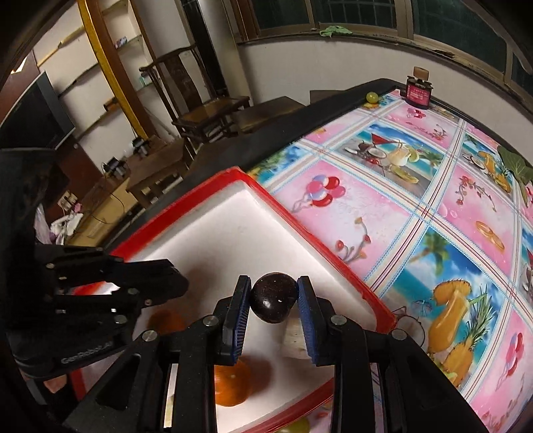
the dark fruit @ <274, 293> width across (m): 0.025
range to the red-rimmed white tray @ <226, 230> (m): 0.195
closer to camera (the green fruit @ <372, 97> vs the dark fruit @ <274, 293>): dark fruit
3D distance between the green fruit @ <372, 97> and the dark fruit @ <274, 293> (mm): 393
